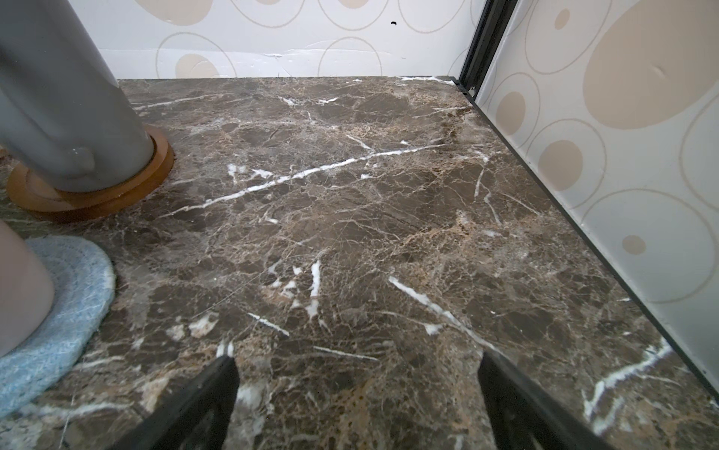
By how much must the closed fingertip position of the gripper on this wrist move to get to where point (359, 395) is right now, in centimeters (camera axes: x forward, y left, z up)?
(4.6, -0.1, -4.0)

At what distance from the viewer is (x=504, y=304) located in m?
0.179

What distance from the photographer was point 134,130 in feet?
0.668

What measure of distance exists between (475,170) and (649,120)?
15.1 centimetres

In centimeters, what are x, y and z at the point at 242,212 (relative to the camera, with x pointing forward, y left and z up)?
(20.8, 9.7, 0.8)

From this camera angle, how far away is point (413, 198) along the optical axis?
0.763 feet

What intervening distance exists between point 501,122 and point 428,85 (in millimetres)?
130

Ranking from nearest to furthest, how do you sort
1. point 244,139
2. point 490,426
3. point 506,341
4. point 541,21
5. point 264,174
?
point 490,426 < point 506,341 < point 264,174 < point 244,139 < point 541,21

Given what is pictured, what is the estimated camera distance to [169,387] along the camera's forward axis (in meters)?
0.136

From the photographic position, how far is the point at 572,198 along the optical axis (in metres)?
0.298

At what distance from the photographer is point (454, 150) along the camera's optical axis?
28.0cm

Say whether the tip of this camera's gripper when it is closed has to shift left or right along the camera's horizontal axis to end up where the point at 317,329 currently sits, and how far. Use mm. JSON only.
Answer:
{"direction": "left", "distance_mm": 26}

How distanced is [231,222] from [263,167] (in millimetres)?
64

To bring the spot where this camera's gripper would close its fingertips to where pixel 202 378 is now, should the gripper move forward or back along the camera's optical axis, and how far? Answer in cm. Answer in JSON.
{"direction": "back", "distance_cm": 1.7}

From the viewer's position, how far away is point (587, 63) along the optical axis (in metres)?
0.272

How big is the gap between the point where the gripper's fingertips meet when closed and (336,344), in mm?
65

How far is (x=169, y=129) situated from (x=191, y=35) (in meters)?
0.159

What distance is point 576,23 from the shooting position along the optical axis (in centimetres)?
27.9

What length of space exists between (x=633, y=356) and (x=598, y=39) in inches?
11.21

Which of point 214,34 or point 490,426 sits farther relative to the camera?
point 214,34

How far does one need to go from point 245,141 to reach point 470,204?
0.758 ft

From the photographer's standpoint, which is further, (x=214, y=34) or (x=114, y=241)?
(x=214, y=34)

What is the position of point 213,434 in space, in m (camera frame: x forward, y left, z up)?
(0.081, 0.047, -0.064)

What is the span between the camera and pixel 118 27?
0.315m

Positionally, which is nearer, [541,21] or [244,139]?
[244,139]

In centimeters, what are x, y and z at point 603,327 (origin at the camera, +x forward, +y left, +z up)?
(17.4, -17.0, -6.8)

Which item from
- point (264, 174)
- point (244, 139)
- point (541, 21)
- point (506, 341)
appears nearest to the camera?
point (506, 341)
